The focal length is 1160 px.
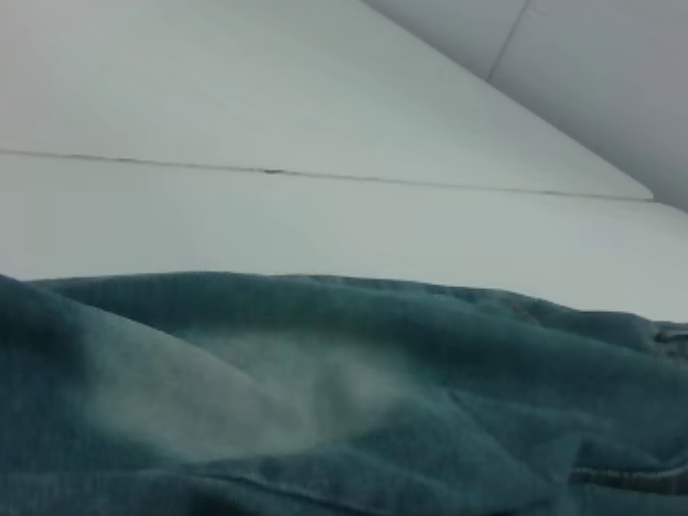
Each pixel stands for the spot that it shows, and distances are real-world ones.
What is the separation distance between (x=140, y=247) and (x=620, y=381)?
22.5cm

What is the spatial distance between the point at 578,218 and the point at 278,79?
0.800ft

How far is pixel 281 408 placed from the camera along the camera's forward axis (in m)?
0.446

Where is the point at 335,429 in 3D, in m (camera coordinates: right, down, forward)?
(-0.003, 0.066, 0.450)

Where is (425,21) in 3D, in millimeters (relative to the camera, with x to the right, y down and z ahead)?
(85, -250, 1239)

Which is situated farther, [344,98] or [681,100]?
[681,100]

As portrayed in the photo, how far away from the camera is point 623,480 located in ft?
1.595

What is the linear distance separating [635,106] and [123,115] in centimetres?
58.7

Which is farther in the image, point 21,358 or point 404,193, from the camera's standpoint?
point 404,193

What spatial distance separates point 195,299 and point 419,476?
0.400 feet

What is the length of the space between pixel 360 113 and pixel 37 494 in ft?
2.033

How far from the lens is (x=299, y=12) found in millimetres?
1115

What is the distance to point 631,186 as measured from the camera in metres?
1.035

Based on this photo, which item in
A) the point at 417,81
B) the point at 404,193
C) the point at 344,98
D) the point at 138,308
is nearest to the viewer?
the point at 138,308

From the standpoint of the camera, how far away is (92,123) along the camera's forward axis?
2.093 feet

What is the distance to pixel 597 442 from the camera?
19.24 inches

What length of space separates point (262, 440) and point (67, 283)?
0.097m

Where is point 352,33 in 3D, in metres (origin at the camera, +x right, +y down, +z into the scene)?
(0.008, -0.218, 1.128)

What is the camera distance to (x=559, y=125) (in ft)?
3.773

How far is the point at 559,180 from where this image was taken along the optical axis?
3.110ft

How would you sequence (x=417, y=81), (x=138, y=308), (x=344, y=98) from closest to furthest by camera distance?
(x=138, y=308) → (x=344, y=98) → (x=417, y=81)

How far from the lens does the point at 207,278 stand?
0.473 meters

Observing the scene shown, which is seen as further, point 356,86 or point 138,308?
point 356,86
